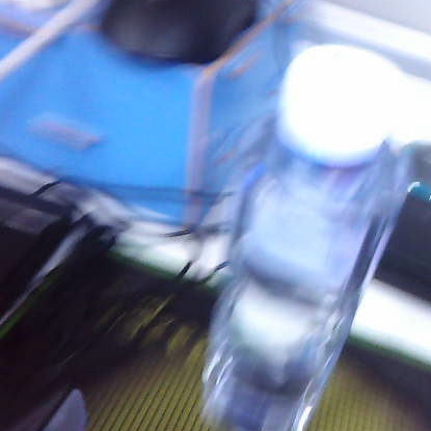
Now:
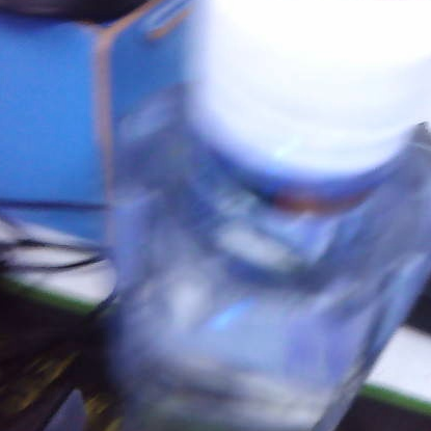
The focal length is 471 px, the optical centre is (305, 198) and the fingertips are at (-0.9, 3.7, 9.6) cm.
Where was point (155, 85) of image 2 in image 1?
[237, 107]
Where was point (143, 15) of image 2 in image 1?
[230, 58]
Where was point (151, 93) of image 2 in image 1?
[234, 113]
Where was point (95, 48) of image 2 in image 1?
[197, 82]
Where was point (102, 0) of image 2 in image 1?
[202, 49]
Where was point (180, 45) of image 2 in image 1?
[252, 78]
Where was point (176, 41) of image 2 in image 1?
[250, 75]
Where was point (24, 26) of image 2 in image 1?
[148, 66]
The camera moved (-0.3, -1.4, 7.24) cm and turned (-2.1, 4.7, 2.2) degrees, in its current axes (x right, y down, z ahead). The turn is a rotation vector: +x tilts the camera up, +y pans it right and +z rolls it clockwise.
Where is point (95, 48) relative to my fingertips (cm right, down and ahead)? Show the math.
Same point in image 1: (197, 82)
Lens distortion: small
With the camera's turn undone = (197, 82) rotated by (2.1, -4.7, -2.2) degrees = (149, 66)
Disparity in x = 149 − 95 = 54 px
Pixels from centre = 149 − 305 = -156 px
Depth = (focal length × move right − pixels from centre × move ahead) / disparity = (471 × (-0.3) − (-156) × 7.24) / 54 = (-141.3 − (-1129.44)) / 54 = 988.14 / 54 = 18.3 cm
Right of the camera = (x − centre x) × depth / focal length = (95 − 305) × 18.3 / 471 = -8.2 cm
Down from the camera = (y − centre y) × depth / focal length = (48 − 198) × 18.3 / 471 = -5.8 cm
Offset = (right, down, depth) − fingertips = (-8.2, -5.8, 18.3) − (-0.9, 3.7, 9.6) = (-7.3, -9.5, 8.7) cm
Between the fingers? no
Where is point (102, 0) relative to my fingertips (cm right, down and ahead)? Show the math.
Same point in image 1: (202, 49)
Lens distortion: small
With the camera's turn undone = (202, 49) rotated by (2.1, -4.7, -2.2) degrees = (153, 31)
Disparity in x = 153 − 102 = 51 px
Pixels from centre = 153 − 305 = -152 px
Depth = (focal length × move right − pixels from centre × move ahead) / disparity = (471 × (-0.3) − (-152) × 7.24) / 51 = (-141.3 − (-1100.48)) / 51 = 959.18 / 51 = 18.8 cm
Right of the camera = (x − centre x) × depth / focal length = (102 − 305) × 18.8 / 471 = -8.1 cm
Down from the camera = (y − centre y) × depth / focal length = (0 − 198) × 18.8 / 471 = -7.9 cm
Offset = (right, down, depth) − fingertips = (-8.1, -7.9, 18.8) − (-0.9, 3.7, 9.6) = (-7.2, -11.6, 9.2) cm
Between the fingers? no
